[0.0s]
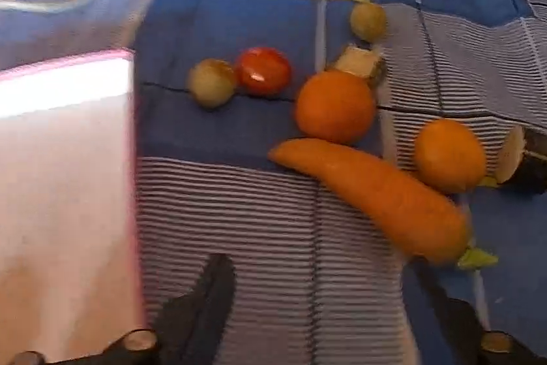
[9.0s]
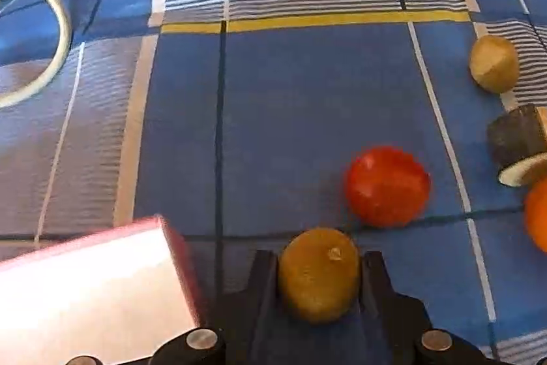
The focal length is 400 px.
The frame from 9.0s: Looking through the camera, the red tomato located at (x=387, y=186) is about 5 in away.
